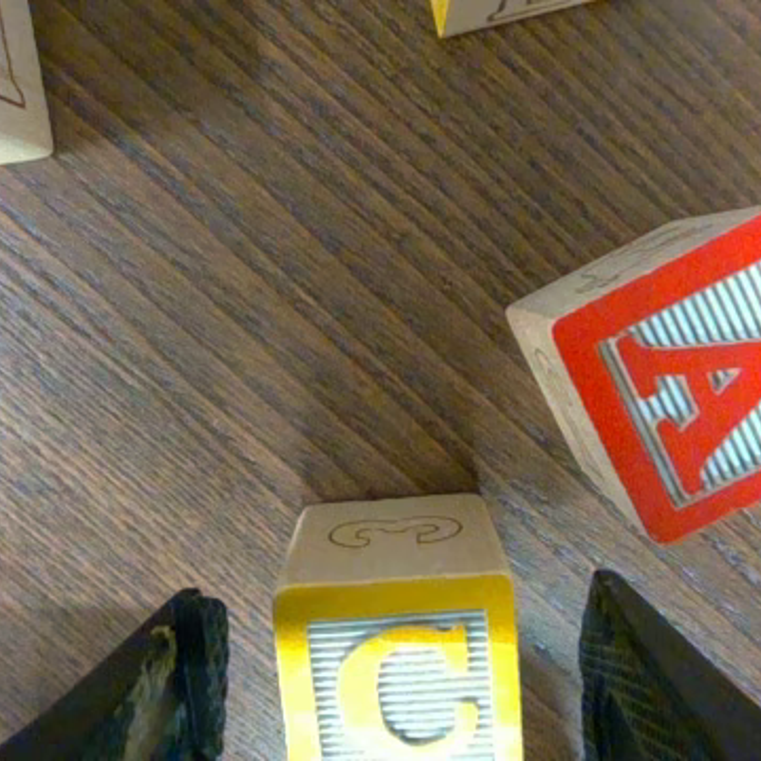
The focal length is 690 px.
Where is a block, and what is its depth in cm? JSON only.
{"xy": [394, 595], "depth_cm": 8.2}
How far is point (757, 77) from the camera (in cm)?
10.2
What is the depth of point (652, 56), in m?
0.102
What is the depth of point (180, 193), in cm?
10.6
